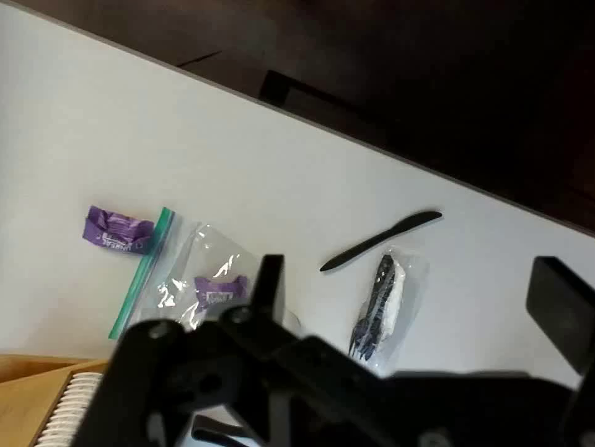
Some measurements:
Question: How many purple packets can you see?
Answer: Two.

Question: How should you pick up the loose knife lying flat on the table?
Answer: Grip gently across the handle.

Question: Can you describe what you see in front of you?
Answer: I see a white tabletop with a few small items on it, including purple wrapped packets, a clear zip bag with a green seal, a loose black knife and wrapped black cutlery. Part of a wooden box holding a stack of white ribbed items shows at the lower left. The dark parts of my gripper cover much of the bottom of the view.

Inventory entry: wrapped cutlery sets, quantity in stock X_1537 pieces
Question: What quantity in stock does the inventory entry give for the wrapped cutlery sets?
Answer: The entry gives a stock quantity of X_1537 pieces.

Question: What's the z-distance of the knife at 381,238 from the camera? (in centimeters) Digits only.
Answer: 55.2

